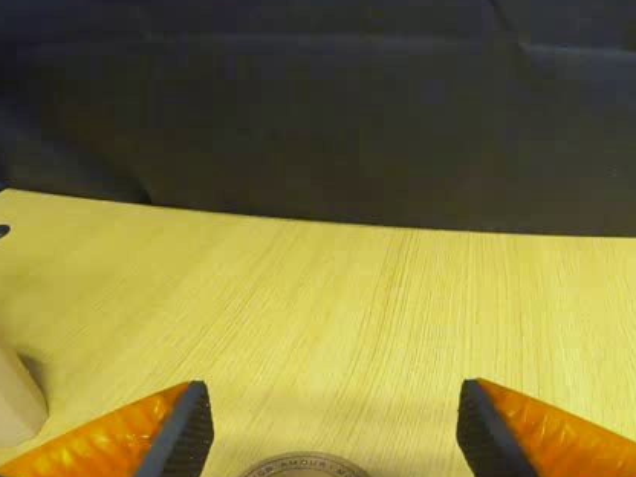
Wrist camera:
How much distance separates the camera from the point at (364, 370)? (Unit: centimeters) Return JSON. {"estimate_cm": 36.5}
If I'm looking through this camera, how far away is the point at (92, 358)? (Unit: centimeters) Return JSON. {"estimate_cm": 39.0}
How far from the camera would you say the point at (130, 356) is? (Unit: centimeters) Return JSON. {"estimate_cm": 39.2}
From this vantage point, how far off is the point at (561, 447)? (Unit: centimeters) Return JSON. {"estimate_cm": 10.3}
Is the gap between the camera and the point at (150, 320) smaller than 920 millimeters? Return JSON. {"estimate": true}
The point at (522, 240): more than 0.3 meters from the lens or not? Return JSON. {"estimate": true}
